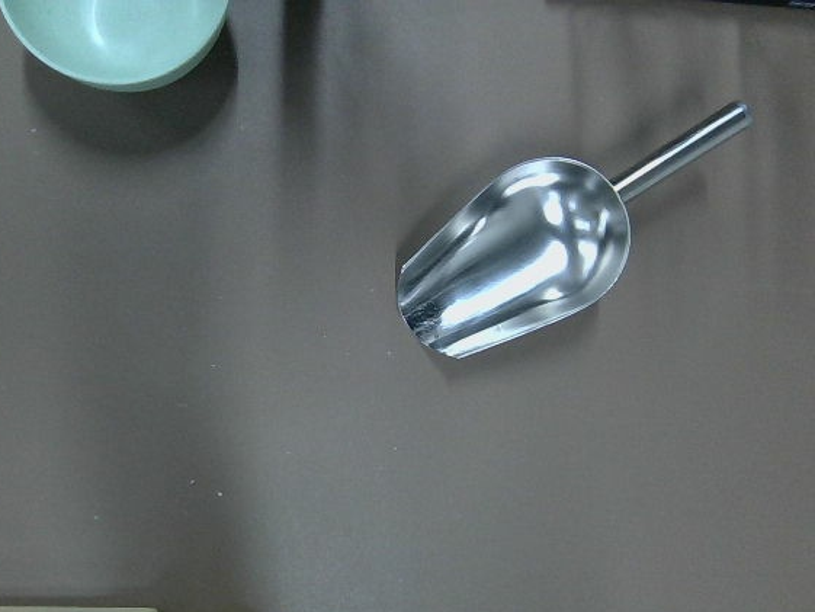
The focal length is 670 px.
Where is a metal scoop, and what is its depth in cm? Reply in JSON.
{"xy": [535, 247], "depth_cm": 42.1}
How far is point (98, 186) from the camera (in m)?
0.433
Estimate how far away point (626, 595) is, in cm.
44.9
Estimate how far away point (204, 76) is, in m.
0.438
